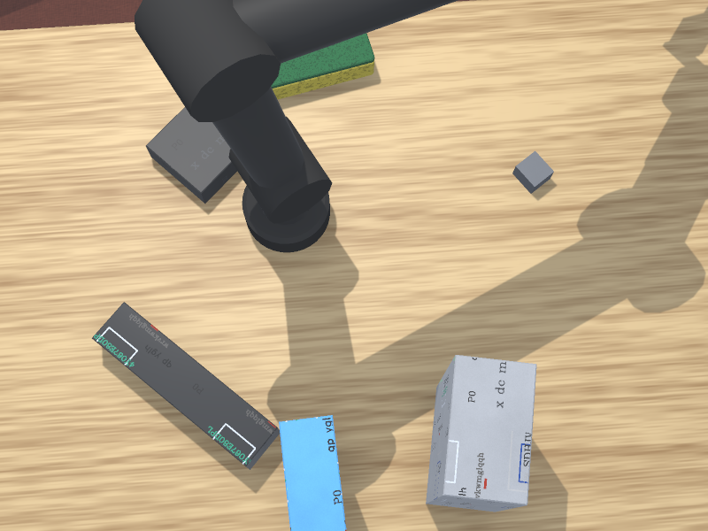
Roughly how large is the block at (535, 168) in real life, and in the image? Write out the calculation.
Actual size ≈ 2.8 cm
Endpoints: (520, 183), (544, 161)
Size in pixels = √((544 - 520)² + (183 - 161)²) = 33 px
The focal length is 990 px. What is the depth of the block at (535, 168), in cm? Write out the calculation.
Depth = focal length × actual size / size in pixels = 990 × 2.8 / 33 = 84.0 cm
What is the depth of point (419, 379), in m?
0.865
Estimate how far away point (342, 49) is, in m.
0.914
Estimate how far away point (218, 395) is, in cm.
82.2
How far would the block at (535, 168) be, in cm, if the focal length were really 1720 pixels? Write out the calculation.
Depth = focal length × actual size / size in pixels = 1720 × 2.8 / 33 = 145.9 cm
